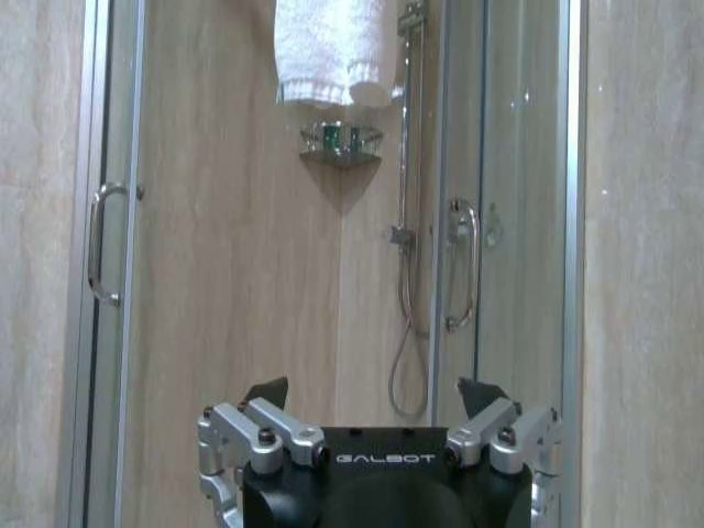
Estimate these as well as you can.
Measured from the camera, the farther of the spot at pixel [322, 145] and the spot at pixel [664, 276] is the spot at pixel [322, 145].
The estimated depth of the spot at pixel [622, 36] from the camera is 77 cm.
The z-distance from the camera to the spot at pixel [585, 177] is 80 cm.
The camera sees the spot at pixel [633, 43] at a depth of 76 cm.
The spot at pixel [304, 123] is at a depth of 140 cm.
